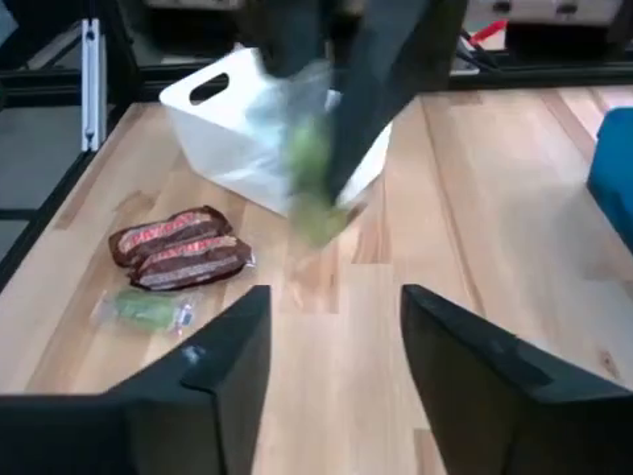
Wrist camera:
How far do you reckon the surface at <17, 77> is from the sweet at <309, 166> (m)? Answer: 0.661 metres
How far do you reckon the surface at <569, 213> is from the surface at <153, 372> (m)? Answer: 0.395 metres
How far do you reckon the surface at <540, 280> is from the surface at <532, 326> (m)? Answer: 0.045 metres
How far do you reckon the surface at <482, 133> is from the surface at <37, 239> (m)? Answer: 0.451 metres
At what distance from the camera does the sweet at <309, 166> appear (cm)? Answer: 11.8 centimetres
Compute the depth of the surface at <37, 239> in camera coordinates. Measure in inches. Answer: 15.1 inches
